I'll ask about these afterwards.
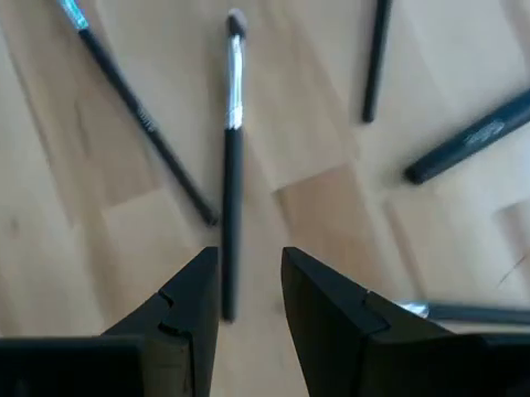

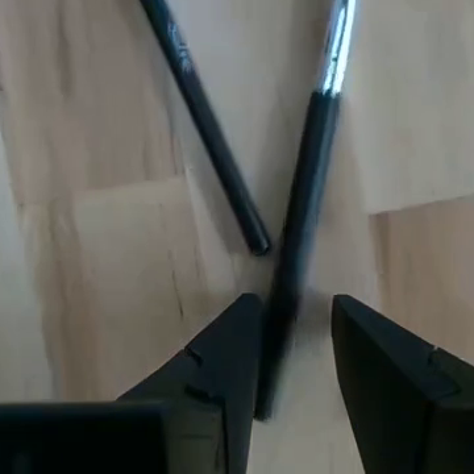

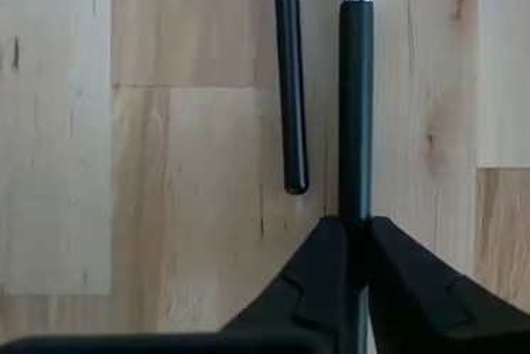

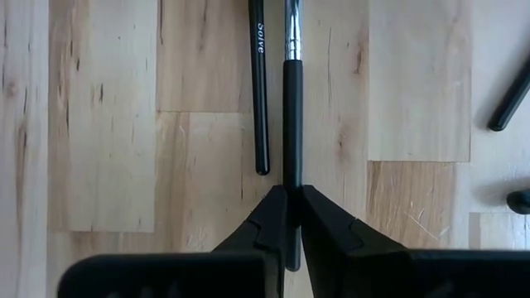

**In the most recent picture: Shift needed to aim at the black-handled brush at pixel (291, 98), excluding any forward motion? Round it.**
0 centimeters left and 4 centimeters up, then it's aligned.

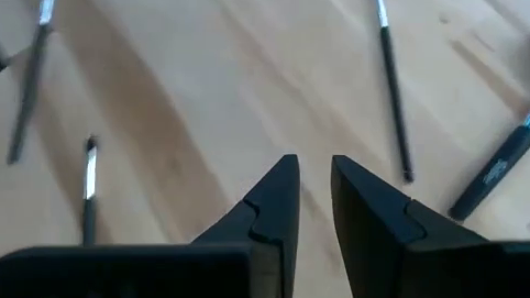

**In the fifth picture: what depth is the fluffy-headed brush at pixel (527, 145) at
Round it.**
The camera is 20 centimeters from the fluffy-headed brush at pixel (527, 145).

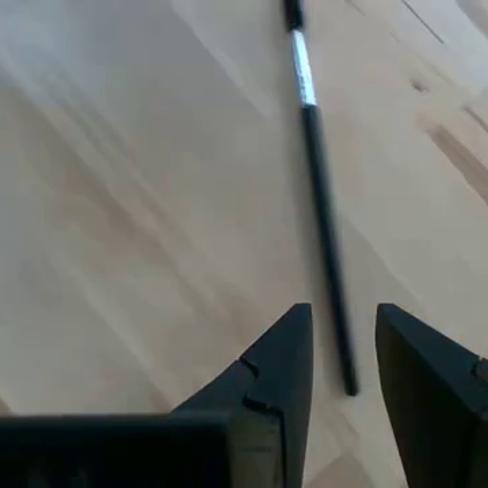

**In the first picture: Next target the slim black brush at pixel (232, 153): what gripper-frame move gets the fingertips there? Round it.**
Move 1 centimeter left, 2 centimeters up and 6 centimeters forward.

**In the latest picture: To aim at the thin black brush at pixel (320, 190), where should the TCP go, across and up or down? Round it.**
Move the gripper 1 centimeter left and 2 centimeters up.

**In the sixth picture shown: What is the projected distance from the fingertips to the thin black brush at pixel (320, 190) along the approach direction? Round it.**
6 centimeters forward.

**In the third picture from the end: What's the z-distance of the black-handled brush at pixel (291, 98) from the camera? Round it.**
Approximately 9 centimeters.

